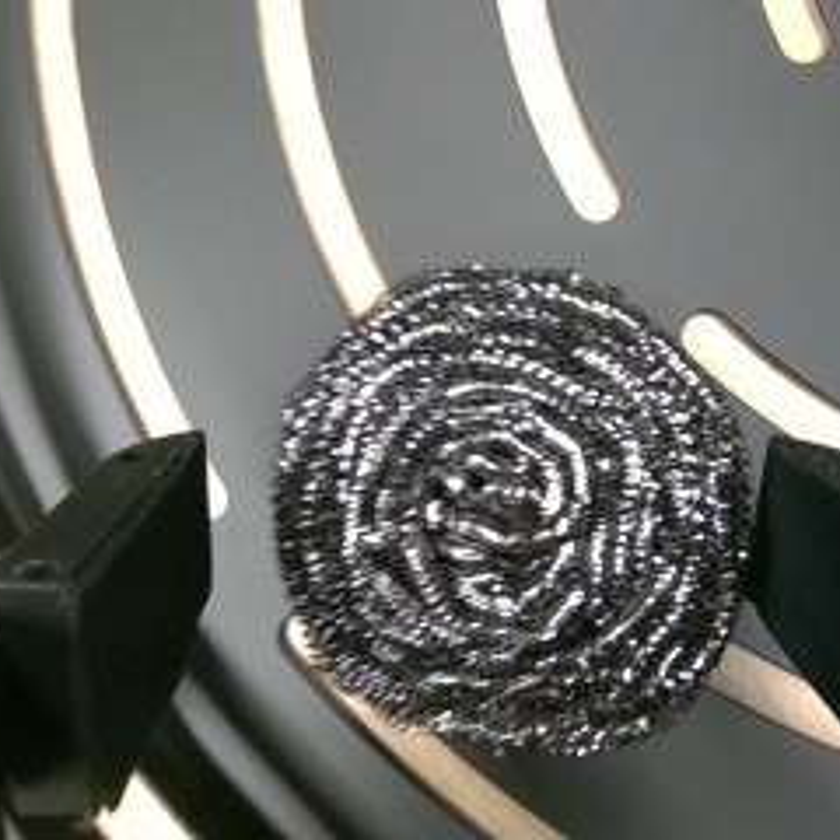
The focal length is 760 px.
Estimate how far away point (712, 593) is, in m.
0.09
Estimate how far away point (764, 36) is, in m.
0.12
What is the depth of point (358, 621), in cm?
10.7
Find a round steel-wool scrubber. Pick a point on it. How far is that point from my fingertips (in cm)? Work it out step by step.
Where the fingertips would meet: pixel (465, 463), depth ≈ 11.2 cm
Round steel-wool scrubber: pixel (516, 463), depth ≈ 10.5 cm
Ahead = object depth - fingertip depth = 10.5 - 11.2 = -0.7 cm
Right of the fingertips ≈ 0.6 cm
Down from the fingertips ≈ 0.0 cm
Total distance = sqrt(ahead^2 + right^2 + down^2) = sqrt((-0.7)^2 + 0.6^2 + 0.0^2) = 0.9 cm
